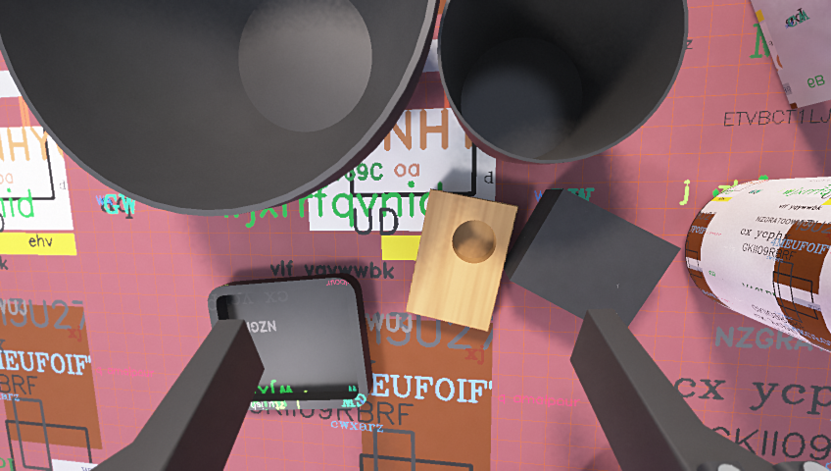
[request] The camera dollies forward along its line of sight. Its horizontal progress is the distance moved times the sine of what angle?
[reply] 11 degrees
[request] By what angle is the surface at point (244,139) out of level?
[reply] 51 degrees
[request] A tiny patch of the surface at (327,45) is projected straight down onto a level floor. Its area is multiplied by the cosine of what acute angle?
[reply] 0 degrees
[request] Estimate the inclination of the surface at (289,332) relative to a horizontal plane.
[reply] 0 degrees
